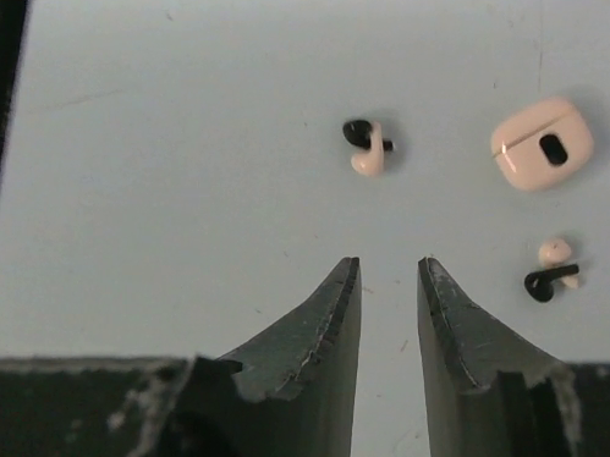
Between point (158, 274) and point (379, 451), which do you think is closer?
point (379, 451)

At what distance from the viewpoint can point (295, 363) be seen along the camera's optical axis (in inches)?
3.09

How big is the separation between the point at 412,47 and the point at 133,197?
18.6cm

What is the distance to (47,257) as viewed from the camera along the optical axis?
33.0cm

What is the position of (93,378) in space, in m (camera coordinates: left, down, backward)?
(0.014, 0.010, -0.038)

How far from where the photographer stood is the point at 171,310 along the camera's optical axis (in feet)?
1.036

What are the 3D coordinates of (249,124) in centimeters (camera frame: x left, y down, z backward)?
(3.1, -6.2, -31.6)

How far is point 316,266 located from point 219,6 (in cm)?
16.8

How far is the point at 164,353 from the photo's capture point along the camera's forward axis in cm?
31.5

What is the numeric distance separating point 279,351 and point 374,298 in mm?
219

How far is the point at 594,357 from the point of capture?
27.7 centimetres

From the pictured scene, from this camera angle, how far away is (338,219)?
11.99 inches

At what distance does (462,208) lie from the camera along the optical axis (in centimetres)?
29.4

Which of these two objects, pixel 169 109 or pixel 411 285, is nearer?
pixel 411 285

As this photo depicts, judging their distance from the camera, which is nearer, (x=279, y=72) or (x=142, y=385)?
(x=142, y=385)

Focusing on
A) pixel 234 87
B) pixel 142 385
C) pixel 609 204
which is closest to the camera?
pixel 142 385

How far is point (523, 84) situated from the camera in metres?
0.293

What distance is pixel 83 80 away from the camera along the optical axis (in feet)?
1.096

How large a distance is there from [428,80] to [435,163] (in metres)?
0.050

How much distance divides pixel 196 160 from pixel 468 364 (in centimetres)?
26.7

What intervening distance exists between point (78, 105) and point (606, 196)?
0.316m

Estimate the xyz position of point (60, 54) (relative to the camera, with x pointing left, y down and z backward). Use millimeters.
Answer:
(145, -105, -338)

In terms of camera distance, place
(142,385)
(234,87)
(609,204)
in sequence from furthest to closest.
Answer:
(234,87) → (609,204) → (142,385)
